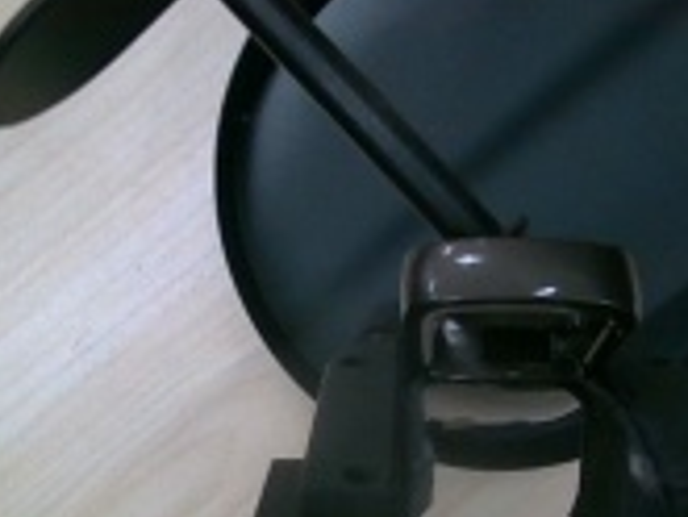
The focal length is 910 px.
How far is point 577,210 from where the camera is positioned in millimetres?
261

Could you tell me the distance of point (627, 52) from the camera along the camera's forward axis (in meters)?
0.257

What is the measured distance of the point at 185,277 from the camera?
0.267 meters

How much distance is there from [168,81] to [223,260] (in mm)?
52

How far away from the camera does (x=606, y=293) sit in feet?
0.287

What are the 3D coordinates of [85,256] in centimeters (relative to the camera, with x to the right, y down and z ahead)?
(-7.4, 0.0, 26.9)

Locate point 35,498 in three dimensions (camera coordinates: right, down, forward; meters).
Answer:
(-0.092, 0.073, 0.274)

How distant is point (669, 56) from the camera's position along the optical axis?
0.256 meters

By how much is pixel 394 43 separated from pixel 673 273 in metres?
0.104

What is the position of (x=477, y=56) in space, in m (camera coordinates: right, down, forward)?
(0.038, -0.056, 0.259)

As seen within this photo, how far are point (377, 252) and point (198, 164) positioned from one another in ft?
0.186

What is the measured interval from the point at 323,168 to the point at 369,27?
0.041 metres

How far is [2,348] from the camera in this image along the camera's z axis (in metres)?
0.271

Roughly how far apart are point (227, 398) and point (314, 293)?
41 millimetres

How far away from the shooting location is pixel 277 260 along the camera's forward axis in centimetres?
26.4

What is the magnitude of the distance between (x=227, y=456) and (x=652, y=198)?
0.480 ft

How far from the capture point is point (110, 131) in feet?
0.875

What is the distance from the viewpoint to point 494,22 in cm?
25.8
